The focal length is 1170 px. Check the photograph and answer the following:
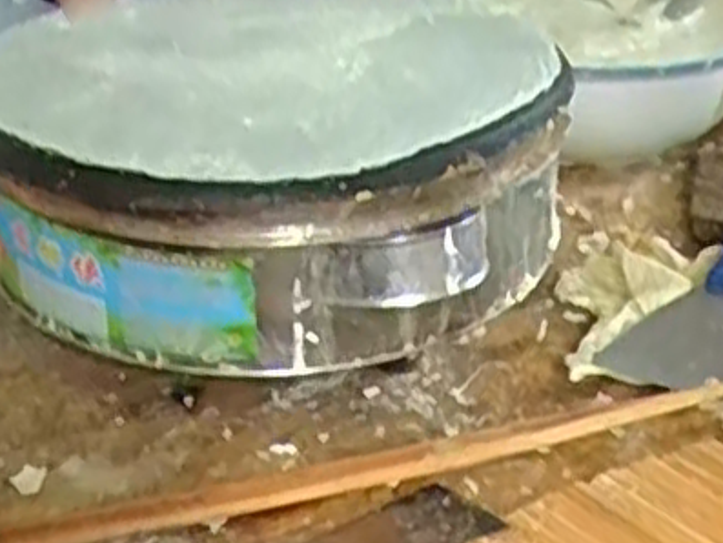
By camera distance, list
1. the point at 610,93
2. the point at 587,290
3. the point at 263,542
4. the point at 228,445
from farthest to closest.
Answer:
the point at 610,93 > the point at 587,290 > the point at 228,445 > the point at 263,542

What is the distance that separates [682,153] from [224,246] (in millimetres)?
497

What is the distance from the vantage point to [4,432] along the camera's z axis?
654 mm

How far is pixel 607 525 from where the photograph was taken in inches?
21.83

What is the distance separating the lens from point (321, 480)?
60.8cm

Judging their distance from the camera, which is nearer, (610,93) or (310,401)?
(310,401)

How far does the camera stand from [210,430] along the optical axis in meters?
0.655

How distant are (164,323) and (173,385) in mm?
59

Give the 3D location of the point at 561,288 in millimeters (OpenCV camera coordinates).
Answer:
(134, 12, 791)

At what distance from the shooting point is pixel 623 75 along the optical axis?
87.4cm

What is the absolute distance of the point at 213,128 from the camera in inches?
24.33

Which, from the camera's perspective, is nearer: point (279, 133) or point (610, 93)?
point (279, 133)

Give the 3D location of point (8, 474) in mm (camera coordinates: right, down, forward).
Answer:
(-189, 109, 619)

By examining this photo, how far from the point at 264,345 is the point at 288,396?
45mm

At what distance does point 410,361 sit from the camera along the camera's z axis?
2.296ft

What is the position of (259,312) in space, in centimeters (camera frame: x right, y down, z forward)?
(-5.6, 2.3, 64.3)

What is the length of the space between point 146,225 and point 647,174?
0.491m

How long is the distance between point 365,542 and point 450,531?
0.044 m

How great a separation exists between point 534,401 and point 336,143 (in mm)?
189

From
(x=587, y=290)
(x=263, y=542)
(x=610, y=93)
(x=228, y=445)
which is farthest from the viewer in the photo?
(x=610, y=93)

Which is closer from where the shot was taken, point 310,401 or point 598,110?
point 310,401

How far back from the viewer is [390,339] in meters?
0.671

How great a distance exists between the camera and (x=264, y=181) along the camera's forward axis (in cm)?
59.8
